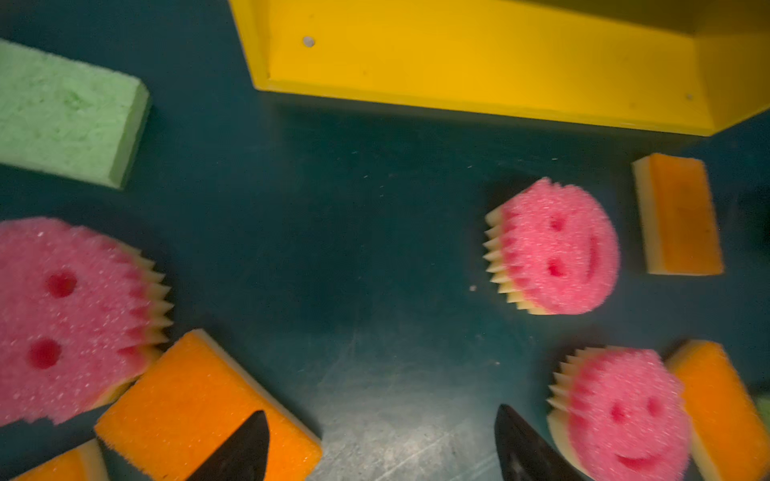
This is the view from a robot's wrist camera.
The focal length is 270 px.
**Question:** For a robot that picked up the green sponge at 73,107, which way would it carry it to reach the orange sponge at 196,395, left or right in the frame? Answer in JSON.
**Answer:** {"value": "right"}

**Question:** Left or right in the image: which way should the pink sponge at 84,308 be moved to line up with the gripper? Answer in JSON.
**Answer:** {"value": "right"}

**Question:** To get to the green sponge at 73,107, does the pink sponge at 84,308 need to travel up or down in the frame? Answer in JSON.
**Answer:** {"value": "up"}

